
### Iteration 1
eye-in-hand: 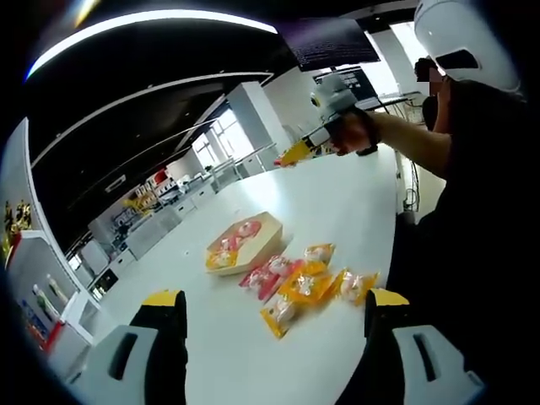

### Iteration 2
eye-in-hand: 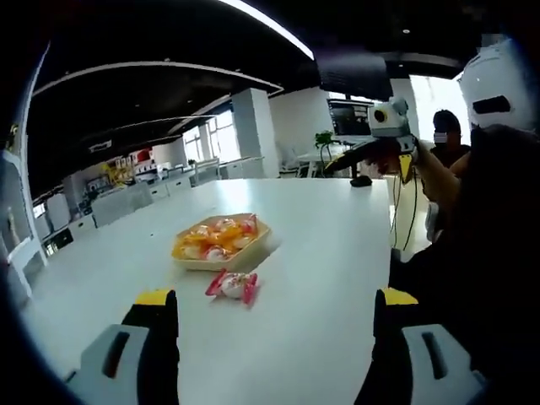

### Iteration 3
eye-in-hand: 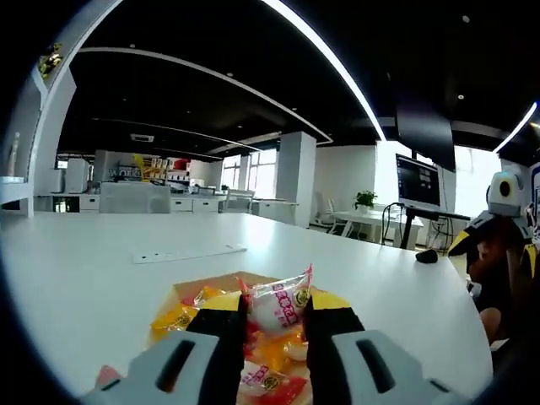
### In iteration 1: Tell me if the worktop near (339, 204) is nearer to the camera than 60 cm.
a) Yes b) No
a)

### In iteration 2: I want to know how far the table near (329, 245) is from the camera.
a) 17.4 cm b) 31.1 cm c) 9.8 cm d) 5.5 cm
b)

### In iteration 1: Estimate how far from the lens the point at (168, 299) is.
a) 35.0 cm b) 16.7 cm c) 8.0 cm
c)

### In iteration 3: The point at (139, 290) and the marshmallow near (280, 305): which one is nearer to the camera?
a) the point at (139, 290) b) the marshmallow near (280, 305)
b)

